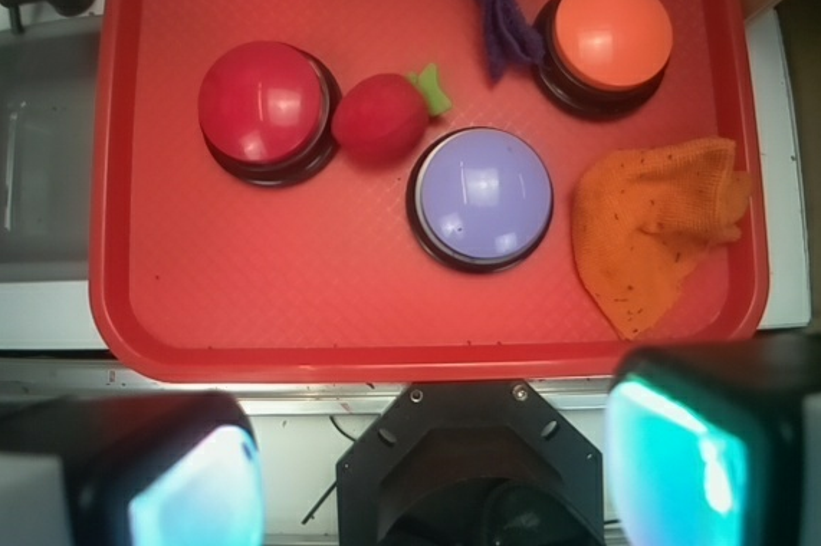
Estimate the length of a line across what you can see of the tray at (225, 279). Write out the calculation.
Real span: about 42.8 cm
Opposite edges: (97, 142), (757, 142)
Span in the image = 757 - 97 = 660 px
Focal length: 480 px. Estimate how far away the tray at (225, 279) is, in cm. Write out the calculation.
Distance from the camera = focal length * real span / span in the image = 480 * 42.8 / 660 = 31.1 cm
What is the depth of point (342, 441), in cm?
29.7
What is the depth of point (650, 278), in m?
0.288
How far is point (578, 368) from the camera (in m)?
0.291
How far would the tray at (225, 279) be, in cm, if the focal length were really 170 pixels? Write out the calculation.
Distance from the camera = focal length * real span / span in the image = 170 * 42.8 / 660 = 11.0 cm
